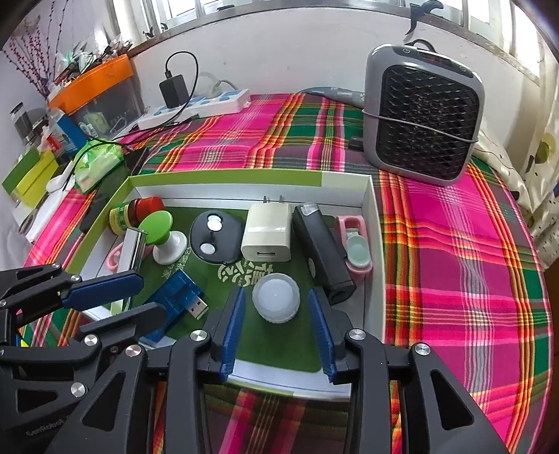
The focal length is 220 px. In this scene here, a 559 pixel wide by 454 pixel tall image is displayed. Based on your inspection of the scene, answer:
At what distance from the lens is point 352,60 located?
0.32m

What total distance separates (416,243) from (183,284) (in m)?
0.17

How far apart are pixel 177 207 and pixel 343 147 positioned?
195 millimetres

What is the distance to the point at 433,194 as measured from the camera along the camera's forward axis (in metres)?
0.18

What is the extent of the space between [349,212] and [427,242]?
0.232 feet

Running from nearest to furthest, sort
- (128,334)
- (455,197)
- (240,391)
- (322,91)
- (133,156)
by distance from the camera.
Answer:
(128,334), (240,391), (455,197), (133,156), (322,91)

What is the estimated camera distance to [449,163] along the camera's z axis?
15.6cm

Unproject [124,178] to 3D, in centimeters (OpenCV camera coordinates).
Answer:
(-21.3, -6.9, 24.8)

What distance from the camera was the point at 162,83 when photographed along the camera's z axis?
1.078ft

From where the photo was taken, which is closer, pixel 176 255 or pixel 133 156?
pixel 176 255

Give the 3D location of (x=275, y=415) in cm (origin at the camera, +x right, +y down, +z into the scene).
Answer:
(-0.1, 10.4, 9.0)

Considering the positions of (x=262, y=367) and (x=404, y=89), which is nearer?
(x=262, y=367)

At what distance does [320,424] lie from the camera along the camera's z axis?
84mm

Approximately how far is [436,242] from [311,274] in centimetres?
10.8

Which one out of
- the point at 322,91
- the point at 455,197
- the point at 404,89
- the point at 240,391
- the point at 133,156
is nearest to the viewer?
the point at 240,391

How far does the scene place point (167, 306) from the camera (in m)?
0.12

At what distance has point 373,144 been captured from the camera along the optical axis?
184 mm

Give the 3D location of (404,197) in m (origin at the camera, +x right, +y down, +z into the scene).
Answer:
(0.116, -0.028, 0.181)

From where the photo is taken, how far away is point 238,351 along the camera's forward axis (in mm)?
116

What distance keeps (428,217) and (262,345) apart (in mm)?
167

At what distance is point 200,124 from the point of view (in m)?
0.34

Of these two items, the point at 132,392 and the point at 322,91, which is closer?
the point at 132,392

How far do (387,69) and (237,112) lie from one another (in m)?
0.28
